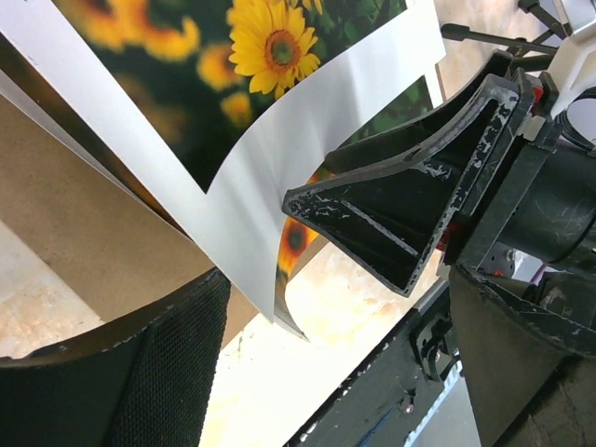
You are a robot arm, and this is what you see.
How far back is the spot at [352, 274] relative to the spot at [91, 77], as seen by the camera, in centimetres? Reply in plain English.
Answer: My estimate is 12.5 centimetres.
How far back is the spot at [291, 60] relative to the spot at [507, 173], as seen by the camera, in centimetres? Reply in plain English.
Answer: My estimate is 8.4 centimetres.
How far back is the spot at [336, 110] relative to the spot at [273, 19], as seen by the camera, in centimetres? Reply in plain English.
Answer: My estimate is 3.9 centimetres.
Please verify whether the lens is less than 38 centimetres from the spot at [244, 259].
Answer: Yes.
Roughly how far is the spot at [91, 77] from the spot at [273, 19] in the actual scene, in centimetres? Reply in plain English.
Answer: I'd say 10.2 centimetres.
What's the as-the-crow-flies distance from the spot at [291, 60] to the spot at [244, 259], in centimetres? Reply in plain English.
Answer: 11.9 centimetres
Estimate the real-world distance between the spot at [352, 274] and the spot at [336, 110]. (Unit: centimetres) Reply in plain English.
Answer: Around 12.0 centimetres, point to point.
